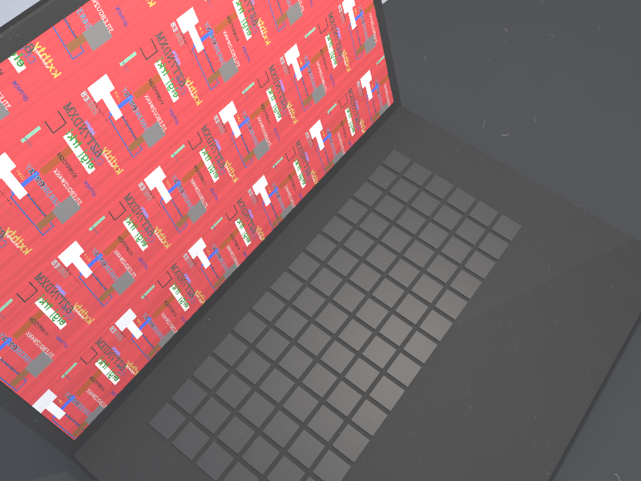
Depth-wise, how much farther is point [234, 252] than point [136, 80] in centimetres?
10.1
Which one is closer up, point [386, 416] or point [377, 218]?
point [386, 416]
What distance is point [338, 218] from the camera at in centimetres?
45.8
If I'm looking through this camera, how far away is point [228, 396] in centimetres?
39.2
Point [122, 26] is how far from the camera in centimetres?
30.3
Give an estimate of the distance between point [386, 416] and point [122, 26]. Report lengths in centimetres.
26.2
Tell me the distance between point [338, 218] and point [228, 396]. Report lengths in centimetres.
14.7
